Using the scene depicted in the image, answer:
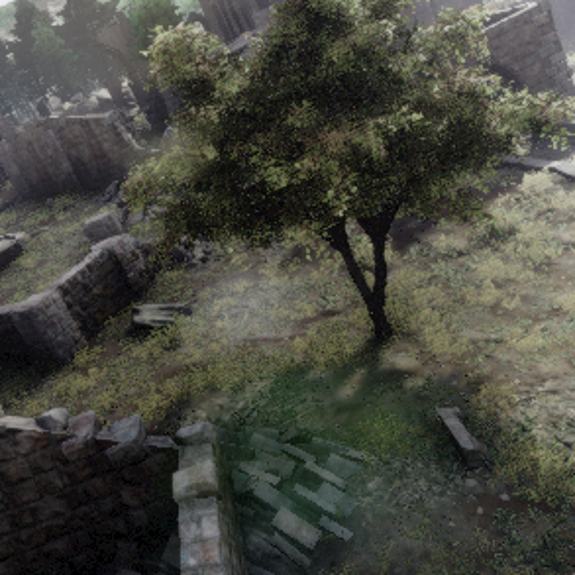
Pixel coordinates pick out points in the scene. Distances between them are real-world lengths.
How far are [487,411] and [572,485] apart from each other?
2.24 m

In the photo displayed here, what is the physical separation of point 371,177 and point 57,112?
66835 mm

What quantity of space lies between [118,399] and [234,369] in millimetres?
3601

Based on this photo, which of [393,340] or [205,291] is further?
[205,291]

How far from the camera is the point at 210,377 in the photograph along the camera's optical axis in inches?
705

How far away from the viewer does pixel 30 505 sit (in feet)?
39.5

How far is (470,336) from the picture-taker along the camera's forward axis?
1694 cm

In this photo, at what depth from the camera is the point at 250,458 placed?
13.9 metres

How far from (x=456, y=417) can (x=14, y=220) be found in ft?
116

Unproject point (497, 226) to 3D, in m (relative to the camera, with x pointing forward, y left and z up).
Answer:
(20.75, -6.45, 2.03)

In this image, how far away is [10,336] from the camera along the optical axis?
2220 centimetres

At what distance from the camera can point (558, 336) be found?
15.7 metres

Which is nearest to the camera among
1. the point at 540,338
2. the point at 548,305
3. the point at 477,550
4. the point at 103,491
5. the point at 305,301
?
the point at 477,550

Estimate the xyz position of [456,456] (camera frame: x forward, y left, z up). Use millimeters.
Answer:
(13458, -3226, -3254)

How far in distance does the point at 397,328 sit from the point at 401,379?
2.67 metres

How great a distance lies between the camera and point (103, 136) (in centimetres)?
4059

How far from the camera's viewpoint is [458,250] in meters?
20.9

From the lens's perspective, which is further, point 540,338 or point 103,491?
point 540,338

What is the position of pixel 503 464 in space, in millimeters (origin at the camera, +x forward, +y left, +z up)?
(12546, -3827, -3137)

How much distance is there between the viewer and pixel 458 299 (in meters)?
18.8

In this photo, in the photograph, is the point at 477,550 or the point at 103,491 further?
the point at 103,491

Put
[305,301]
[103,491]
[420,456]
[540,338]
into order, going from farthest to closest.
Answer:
1. [305,301]
2. [540,338]
3. [420,456]
4. [103,491]

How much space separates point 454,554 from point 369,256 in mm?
11802
